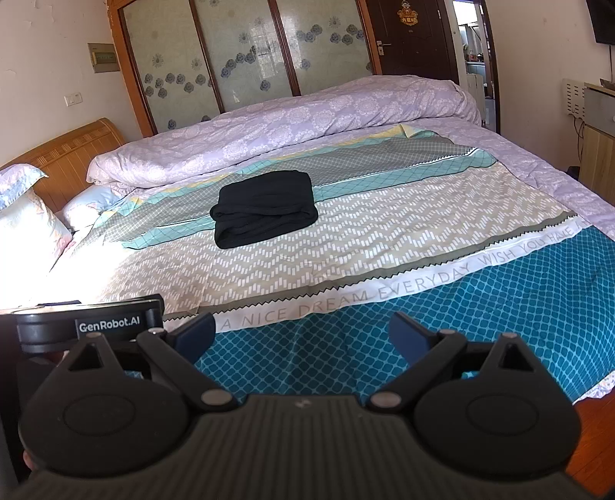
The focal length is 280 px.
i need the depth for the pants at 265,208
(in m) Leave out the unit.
0.545
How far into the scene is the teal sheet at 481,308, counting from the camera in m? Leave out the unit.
0.294
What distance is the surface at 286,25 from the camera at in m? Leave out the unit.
1.795
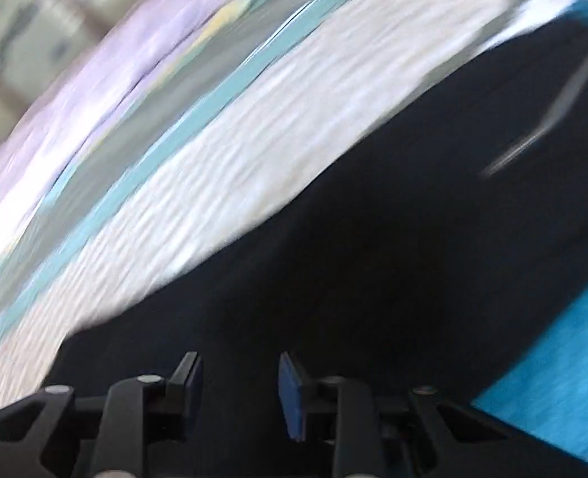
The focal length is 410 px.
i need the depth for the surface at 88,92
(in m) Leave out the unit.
0.922
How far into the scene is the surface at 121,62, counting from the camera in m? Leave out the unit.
0.909
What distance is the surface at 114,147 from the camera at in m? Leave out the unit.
0.544
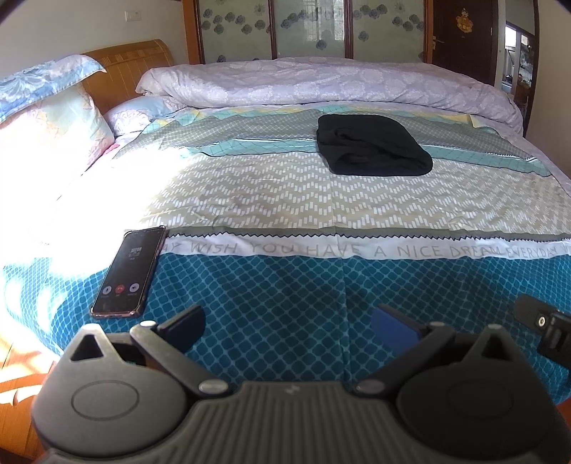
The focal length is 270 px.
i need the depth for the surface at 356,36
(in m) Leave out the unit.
1.669
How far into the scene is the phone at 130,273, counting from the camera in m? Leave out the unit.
0.292
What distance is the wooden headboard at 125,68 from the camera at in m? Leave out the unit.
1.036
